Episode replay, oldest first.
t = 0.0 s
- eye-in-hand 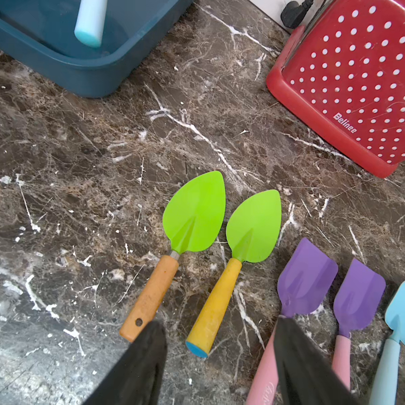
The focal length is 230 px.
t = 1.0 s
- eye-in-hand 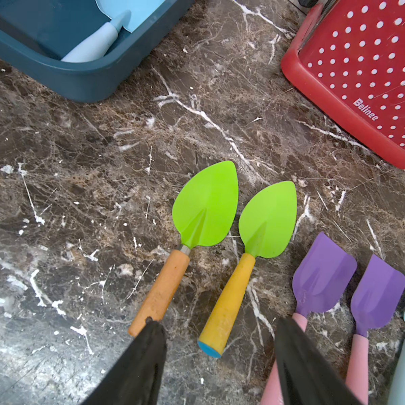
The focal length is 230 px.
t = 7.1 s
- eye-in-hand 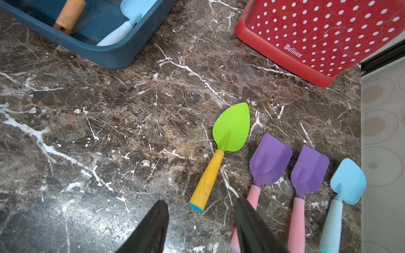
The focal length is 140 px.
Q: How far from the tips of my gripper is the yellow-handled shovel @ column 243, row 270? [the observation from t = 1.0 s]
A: 164mm
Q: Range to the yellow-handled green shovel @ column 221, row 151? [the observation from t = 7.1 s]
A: 269mm
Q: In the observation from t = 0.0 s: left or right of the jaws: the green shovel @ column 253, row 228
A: right
